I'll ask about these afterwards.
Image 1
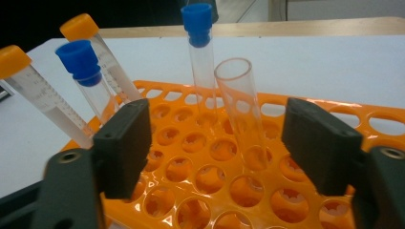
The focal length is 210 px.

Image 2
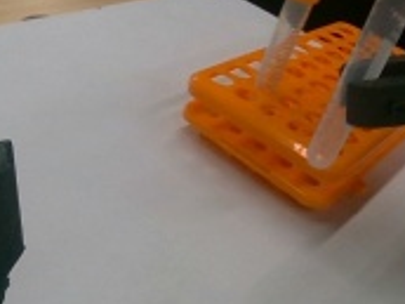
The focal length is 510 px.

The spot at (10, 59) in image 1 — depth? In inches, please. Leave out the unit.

4.6

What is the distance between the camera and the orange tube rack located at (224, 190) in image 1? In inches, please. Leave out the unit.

4.5

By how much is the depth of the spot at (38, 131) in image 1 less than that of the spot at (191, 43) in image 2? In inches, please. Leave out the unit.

8.6

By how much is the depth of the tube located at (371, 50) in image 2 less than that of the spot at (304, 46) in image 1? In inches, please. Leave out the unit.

1.8

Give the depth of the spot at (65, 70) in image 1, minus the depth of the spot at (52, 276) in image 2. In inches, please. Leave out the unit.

6.3

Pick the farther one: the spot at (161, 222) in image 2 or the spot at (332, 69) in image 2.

spot at (332, 69) in image 2

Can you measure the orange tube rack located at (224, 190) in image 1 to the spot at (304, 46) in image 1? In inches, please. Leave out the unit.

10.0

